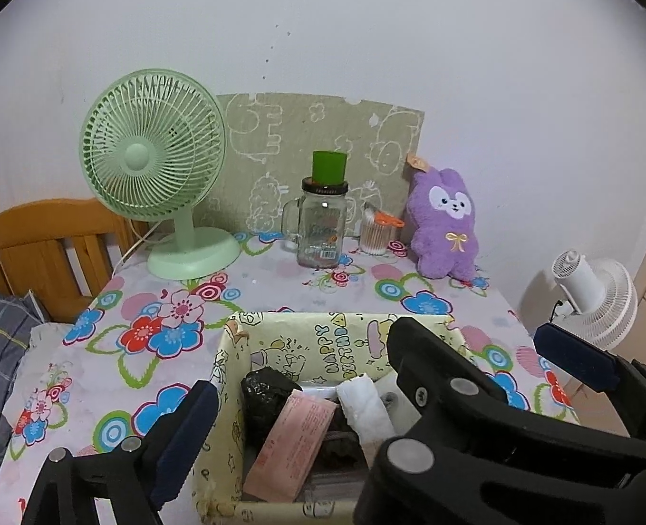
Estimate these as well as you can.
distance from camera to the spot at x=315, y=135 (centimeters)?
It's about 51.5 centimeters away.
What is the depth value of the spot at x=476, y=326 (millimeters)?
I'd say 384 millimeters.
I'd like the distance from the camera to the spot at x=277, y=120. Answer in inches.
The depth is 19.5 inches.
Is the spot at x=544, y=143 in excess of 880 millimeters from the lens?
nope
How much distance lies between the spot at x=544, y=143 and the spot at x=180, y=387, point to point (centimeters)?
Roughly 82.7 centimeters.
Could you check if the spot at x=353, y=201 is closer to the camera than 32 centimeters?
nope
